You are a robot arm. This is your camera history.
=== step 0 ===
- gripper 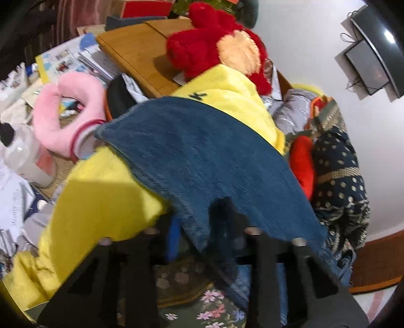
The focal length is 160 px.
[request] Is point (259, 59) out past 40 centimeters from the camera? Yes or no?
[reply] No.
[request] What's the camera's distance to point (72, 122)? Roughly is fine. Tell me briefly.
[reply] I'd estimate 18 centimeters.
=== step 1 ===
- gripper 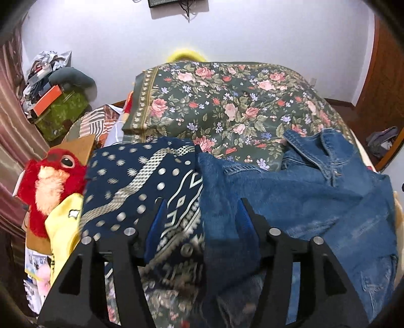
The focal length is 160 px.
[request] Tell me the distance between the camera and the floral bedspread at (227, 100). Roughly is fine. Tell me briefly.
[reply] 39 centimeters, roughly.
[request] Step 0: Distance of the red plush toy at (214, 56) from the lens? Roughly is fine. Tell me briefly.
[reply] 22 centimeters.
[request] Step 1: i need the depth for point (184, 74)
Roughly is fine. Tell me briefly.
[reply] Maybe 40 centimeters.
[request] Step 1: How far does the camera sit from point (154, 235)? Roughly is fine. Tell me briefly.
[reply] I'd say 8 centimeters.
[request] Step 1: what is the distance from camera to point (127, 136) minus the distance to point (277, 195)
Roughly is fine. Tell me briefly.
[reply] By about 19 centimeters.
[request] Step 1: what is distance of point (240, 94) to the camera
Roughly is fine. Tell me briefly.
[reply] 41 centimeters, roughly.
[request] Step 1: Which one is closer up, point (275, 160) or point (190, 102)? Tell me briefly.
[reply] That's point (275, 160).
